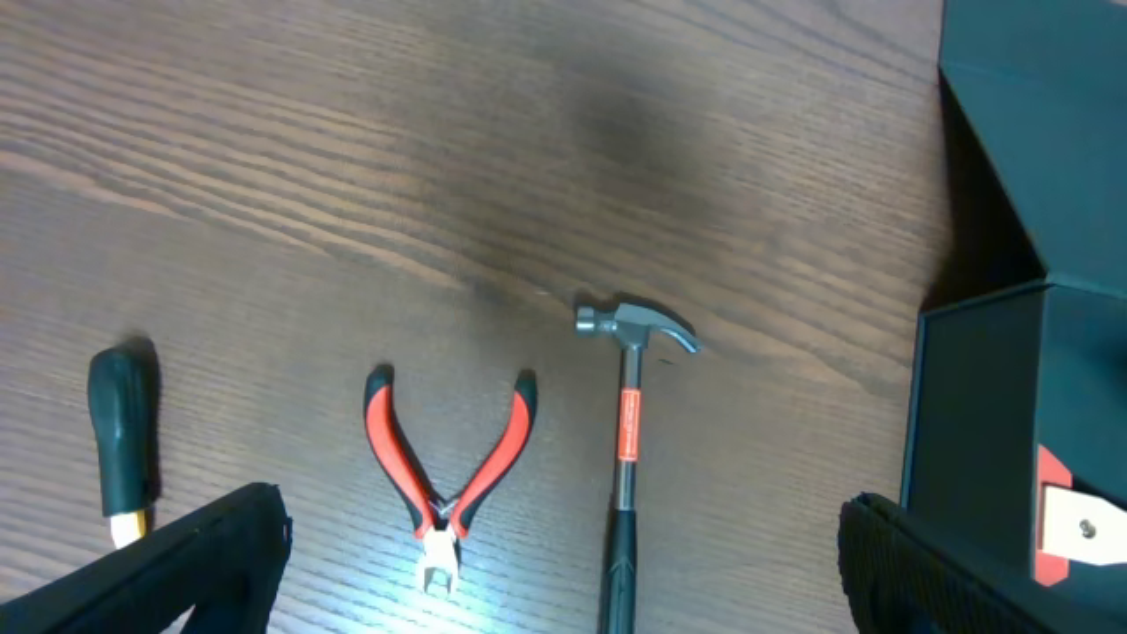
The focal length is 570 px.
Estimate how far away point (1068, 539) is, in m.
0.29
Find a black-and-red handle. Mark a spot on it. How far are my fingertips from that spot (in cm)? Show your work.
Where the fingertips would meet: pixel (562, 520), depth ≈ 9.5 cm
Black-and-red handle: pixel (515, 439), depth ≈ 28.0 cm
Forward = object depth - fingertip depth = 28.0 - 9.5 = 18.5 cm
Right of the fingertips ≈ -2.5 cm
Down from the fingertips ≈ 2.6 cm
Total distance = √(forward² + right² + down²) = √(18.5² + (-2.5)² + 2.6²) = 18.8 cm
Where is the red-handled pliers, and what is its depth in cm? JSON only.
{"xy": [441, 516], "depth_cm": 27.7}
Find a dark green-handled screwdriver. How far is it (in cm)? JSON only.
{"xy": [124, 386], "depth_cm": 26.3}
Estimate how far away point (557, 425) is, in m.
0.29
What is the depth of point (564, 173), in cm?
31.9
